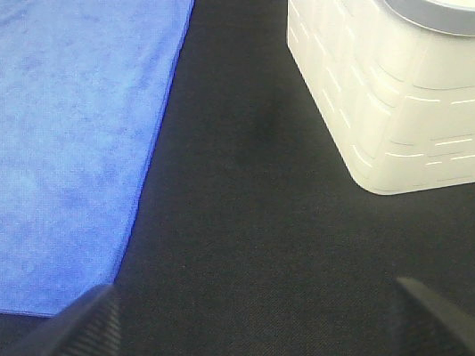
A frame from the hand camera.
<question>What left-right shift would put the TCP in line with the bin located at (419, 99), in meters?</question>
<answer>0.135 to the right</answer>
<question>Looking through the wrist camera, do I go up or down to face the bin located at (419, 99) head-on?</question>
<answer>up</answer>
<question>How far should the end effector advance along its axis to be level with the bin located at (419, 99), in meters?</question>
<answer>0.246</answer>
